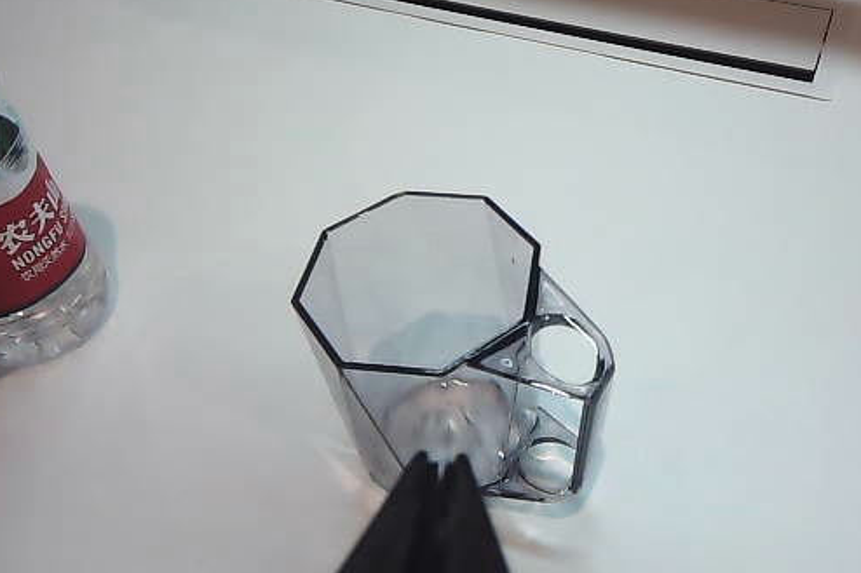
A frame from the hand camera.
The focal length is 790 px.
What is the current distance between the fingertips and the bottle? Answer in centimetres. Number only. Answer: 31.0
